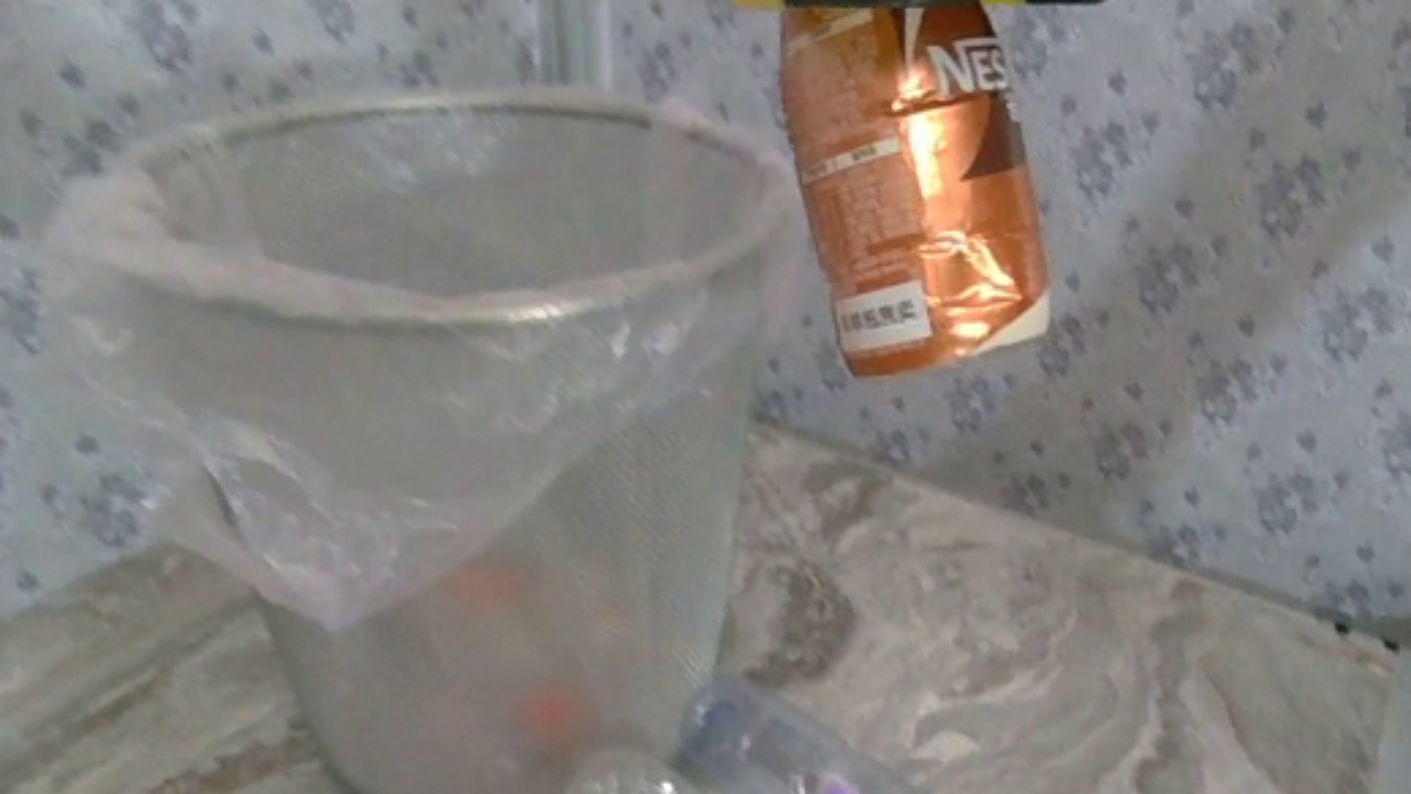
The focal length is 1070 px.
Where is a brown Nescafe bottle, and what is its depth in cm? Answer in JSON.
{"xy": [906, 145], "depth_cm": 25.4}
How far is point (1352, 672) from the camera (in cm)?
62.9
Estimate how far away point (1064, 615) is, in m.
0.660
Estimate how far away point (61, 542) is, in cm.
62.8
